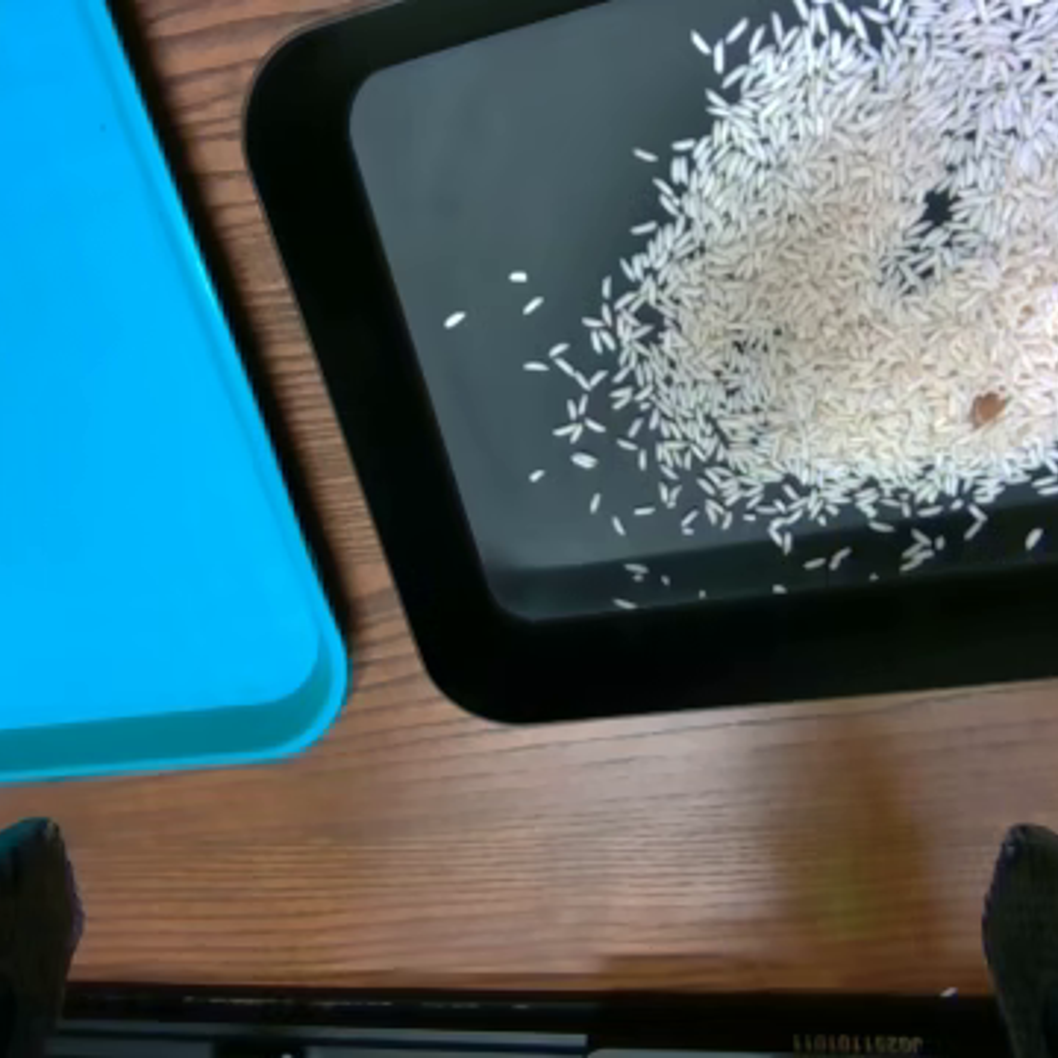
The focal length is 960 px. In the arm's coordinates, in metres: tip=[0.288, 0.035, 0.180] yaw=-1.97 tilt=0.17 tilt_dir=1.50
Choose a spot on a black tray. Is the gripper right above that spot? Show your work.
Black tray: at (448, 171)
Going straight down, the gripper lands at: (644, 338)
Gap right in the picture ≈ -0.052 m
Gap up in the picture ≈ 0.041 m
Picture right, in the arm's axes = (cos(yaw), sin(yaw)) = (cos(-1.97), sin(-1.97)) = (-0.389, -0.921)
Picture up, in the arm's axes = (-sin(yaw), cos(yaw)) = (0.921, -0.389)
Move = gap right * picture right + gap up * picture up = -0.052 * (-0.389, -0.921) + 0.041 * (0.921, -0.389) = (0.058, 0.032) m
Goal = tip + move = (0.288, 0.035) + (0.058, 0.032) = (0.346, 0.067) m
Distance to move = sqrt(0.058^2 + 0.032^2) = 0.066 m
Lined up (within 0.02 m)? 0.066 >= 0.02, so no
